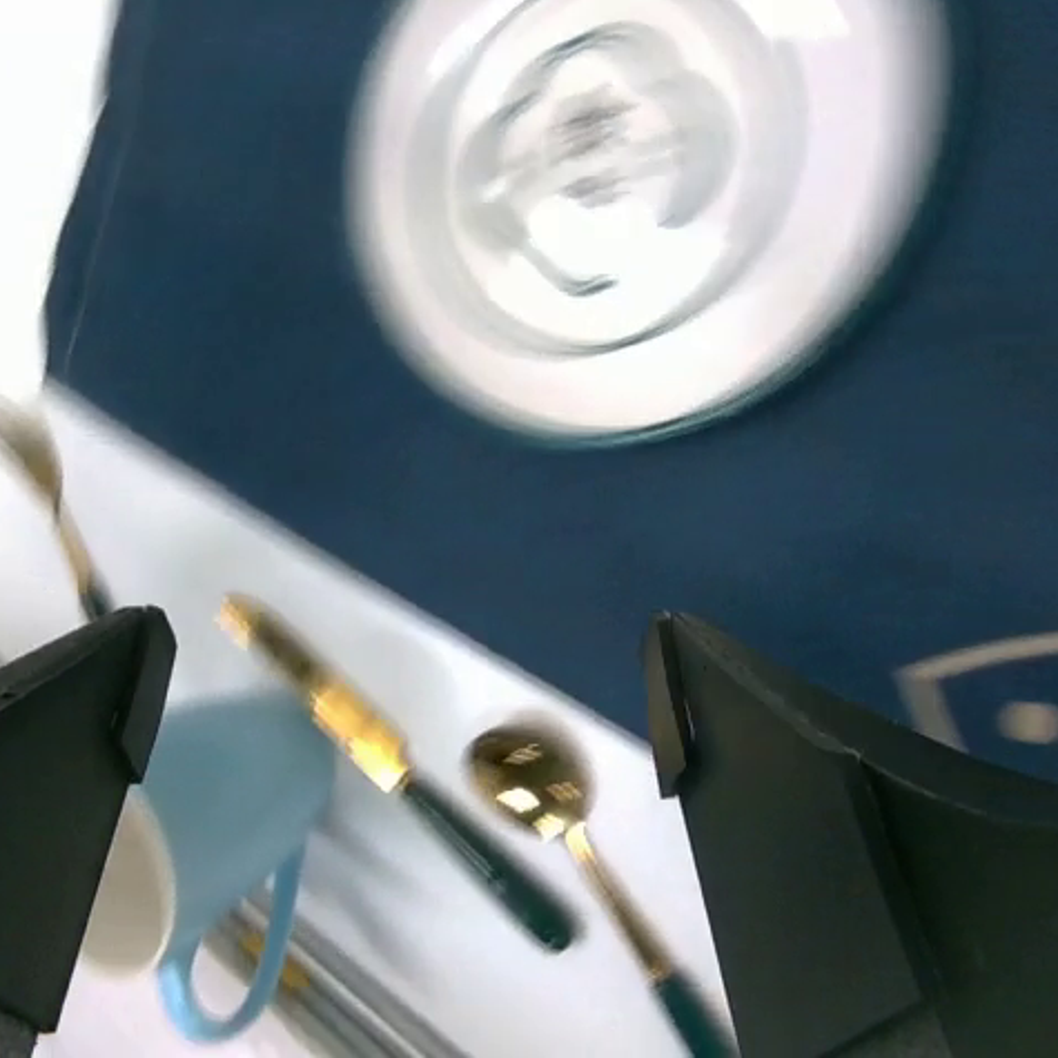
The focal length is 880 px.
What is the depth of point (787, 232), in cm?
24.9
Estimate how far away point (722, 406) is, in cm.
26.3
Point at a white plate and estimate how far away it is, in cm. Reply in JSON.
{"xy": [631, 194], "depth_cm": 27.1}
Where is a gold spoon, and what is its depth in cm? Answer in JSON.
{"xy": [529, 774], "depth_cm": 31.1}
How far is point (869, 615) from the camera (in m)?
0.254
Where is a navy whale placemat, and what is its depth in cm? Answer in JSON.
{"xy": [918, 506], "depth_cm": 24.4}
